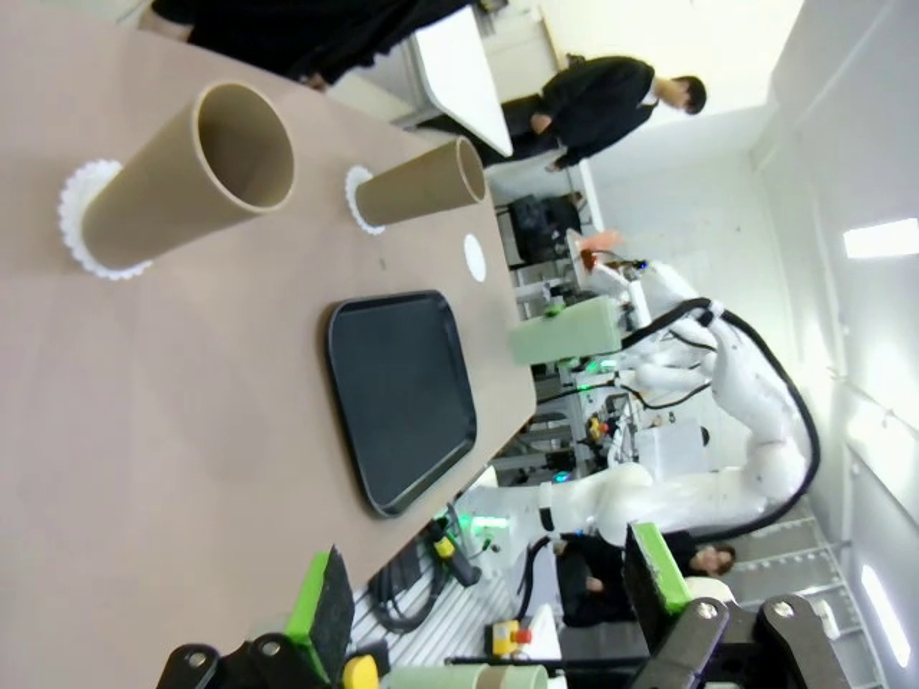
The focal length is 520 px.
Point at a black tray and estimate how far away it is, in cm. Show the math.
Pixel: (397, 366)
Opposite edges: (381, 297), (425, 488)
Apparent size = √((425 - 381)² + (488 - 297)²) = 196 px
Actual size ≈ 25.9 cm
Depth = focal length · actual size / apparent size = 520 · 25.9 / 196 = 68.7 cm
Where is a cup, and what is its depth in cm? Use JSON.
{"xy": [216, 190], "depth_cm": 24.8}
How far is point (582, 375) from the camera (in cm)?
262.4
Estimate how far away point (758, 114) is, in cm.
342.2
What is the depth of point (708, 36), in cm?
380.5
